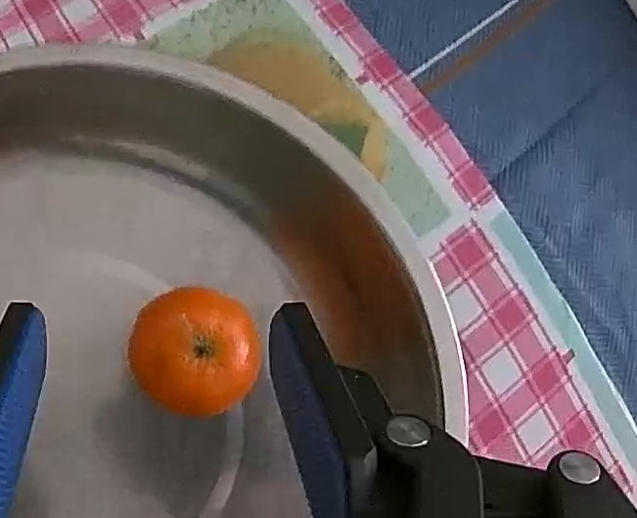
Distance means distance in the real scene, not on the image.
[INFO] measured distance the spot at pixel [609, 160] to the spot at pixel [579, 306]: 6 cm
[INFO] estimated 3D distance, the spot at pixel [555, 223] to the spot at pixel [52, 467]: 19 cm
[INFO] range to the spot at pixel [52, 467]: 17 cm
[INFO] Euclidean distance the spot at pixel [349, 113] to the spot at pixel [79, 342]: 12 cm
